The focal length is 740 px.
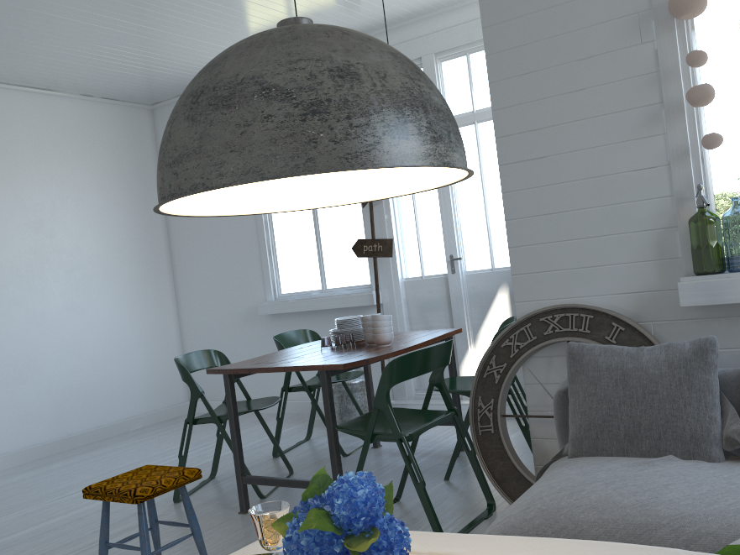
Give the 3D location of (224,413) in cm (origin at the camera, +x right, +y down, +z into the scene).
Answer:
(-100, 94, 513)

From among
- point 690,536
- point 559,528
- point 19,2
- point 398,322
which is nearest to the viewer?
point 690,536

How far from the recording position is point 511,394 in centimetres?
473

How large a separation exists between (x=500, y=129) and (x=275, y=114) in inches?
119

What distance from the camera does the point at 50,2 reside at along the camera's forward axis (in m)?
5.49

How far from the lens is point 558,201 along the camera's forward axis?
3.84 metres

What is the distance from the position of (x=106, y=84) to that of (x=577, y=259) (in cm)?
579

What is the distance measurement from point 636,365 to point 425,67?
4.38m

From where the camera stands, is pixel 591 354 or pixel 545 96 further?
pixel 545 96

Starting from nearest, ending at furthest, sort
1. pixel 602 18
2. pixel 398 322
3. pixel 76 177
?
1. pixel 602 18
2. pixel 398 322
3. pixel 76 177

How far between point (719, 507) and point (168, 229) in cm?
744

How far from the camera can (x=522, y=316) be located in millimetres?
3930

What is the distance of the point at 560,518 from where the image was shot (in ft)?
8.46

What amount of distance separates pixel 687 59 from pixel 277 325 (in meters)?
5.49

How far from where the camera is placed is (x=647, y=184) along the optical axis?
3.60 metres

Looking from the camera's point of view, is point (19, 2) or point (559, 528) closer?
point (559, 528)

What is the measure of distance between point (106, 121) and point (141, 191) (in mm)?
854

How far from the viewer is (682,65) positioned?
137 inches

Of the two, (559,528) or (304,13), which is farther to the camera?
(304,13)

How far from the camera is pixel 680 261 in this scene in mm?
3542

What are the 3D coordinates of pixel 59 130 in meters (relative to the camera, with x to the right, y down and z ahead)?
(-3.24, -1.53, 7.77)

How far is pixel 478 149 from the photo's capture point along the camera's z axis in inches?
262

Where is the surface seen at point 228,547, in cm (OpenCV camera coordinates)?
(-79, 150, 412)
